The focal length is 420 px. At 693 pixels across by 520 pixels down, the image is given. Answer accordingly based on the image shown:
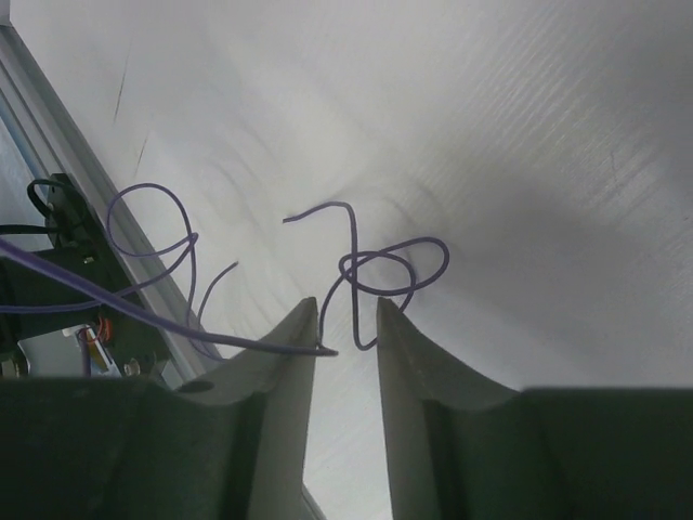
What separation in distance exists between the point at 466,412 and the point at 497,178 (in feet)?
0.364

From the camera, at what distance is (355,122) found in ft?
0.545

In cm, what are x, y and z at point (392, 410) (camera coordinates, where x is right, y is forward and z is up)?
(1.0, 9.5, -3.4)

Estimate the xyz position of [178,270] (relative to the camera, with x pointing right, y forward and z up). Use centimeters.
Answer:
(-11.1, 27.0, -0.7)

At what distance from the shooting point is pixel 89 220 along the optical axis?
32.8 cm

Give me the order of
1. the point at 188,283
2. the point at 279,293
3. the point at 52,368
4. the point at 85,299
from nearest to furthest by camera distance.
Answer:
the point at 279,293 → the point at 188,283 → the point at 85,299 → the point at 52,368

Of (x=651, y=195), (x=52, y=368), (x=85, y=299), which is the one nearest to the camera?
(x=651, y=195)

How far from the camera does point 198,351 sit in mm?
273

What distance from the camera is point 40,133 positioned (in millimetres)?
386

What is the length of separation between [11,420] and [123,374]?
0.332m

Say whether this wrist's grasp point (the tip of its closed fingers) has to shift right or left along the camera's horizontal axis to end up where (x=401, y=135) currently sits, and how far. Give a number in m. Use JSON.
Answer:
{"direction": "right", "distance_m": 0.020}

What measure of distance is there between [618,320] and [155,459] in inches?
5.13

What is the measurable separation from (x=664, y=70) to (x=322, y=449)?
0.663ft

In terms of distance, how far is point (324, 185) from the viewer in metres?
0.181

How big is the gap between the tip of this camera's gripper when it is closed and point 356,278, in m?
0.032

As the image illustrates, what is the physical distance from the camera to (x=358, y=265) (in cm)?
17.7

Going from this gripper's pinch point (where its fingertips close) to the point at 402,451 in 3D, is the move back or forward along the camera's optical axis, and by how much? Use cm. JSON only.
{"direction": "back", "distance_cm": 6.9}

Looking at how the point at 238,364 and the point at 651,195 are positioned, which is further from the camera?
the point at 651,195

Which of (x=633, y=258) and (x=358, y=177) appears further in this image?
(x=358, y=177)

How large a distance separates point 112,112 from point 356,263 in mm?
224

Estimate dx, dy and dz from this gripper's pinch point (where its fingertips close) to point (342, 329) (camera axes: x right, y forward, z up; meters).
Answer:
(-0.002, 0.040, -0.014)

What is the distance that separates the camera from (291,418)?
0.279ft

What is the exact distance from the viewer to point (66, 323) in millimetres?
304

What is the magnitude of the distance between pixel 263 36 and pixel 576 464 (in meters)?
0.202

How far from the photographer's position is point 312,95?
17.7 cm

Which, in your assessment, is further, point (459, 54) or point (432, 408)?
point (459, 54)

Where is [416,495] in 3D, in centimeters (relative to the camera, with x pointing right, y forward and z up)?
(1.1, 7.1, -4.0)
